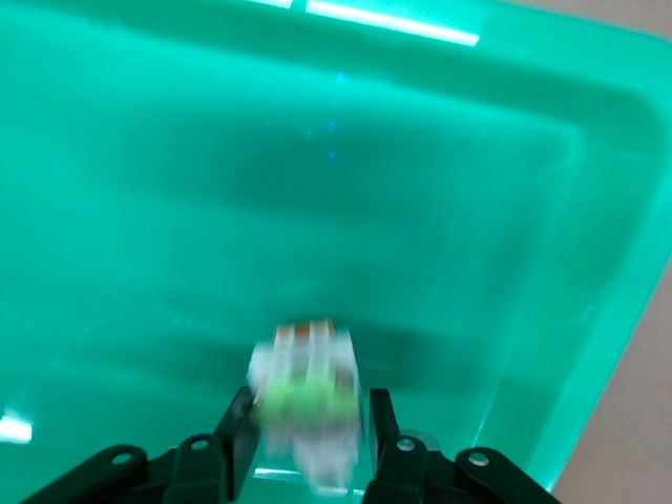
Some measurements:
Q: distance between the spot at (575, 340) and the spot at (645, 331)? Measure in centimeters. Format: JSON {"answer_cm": 5.0}
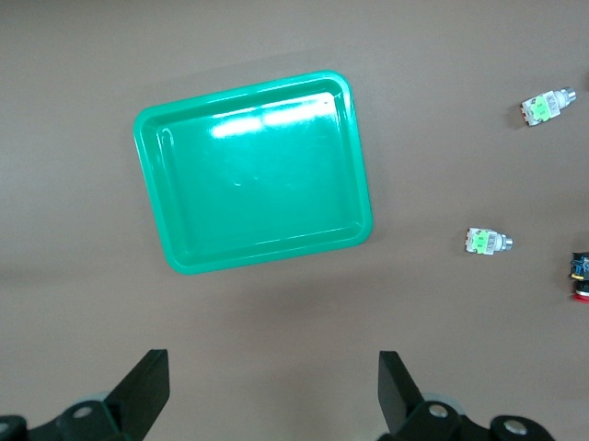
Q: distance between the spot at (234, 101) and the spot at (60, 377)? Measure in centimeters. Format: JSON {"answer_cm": 58.4}
